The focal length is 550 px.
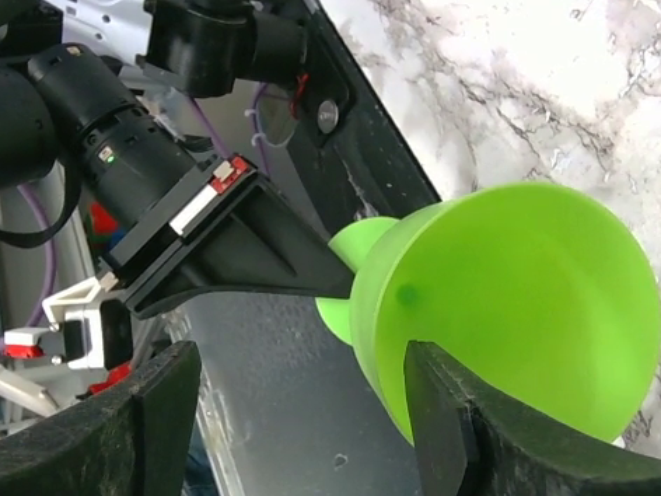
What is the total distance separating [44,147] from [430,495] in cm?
24.6

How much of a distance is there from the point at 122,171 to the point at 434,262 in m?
0.182

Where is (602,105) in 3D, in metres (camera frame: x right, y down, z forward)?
(0.154, -0.080, 0.316)

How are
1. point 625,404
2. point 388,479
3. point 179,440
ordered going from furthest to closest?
1. point 388,479
2. point 625,404
3. point 179,440

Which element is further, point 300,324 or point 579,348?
point 300,324

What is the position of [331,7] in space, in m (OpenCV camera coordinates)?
(0.000, -0.217, 0.510)

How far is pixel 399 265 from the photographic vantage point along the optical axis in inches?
5.96

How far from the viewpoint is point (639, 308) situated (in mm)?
153

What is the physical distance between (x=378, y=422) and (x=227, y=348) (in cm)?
30.4

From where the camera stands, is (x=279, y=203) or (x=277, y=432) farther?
(x=277, y=432)

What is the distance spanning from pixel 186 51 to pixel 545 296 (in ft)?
1.237

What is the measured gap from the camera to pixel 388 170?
461 mm

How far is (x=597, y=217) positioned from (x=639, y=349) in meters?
0.040

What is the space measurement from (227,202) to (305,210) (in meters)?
0.284

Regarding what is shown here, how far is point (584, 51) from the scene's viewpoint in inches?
12.71

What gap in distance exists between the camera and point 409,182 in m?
0.443

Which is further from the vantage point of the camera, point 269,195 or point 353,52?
point 353,52

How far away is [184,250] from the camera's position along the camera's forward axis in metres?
0.282

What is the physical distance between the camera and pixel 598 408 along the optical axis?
159 millimetres

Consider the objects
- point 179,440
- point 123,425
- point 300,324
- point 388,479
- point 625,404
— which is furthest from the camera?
point 300,324

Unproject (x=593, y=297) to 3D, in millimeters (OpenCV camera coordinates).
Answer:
(79, 15, 164)

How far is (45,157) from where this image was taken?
0.897 feet

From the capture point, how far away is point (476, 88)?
1.263 ft
